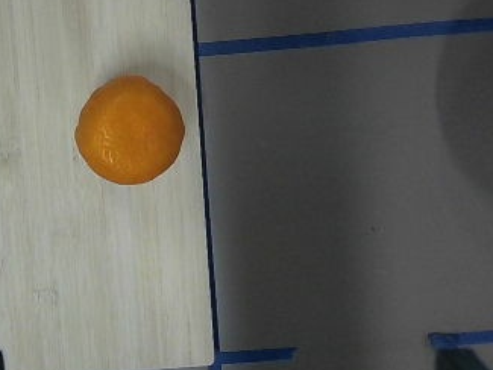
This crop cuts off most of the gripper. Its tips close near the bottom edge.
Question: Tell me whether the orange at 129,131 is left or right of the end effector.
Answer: The answer is left.

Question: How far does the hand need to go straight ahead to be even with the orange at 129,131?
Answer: 28.8 centimeters along the approach axis.

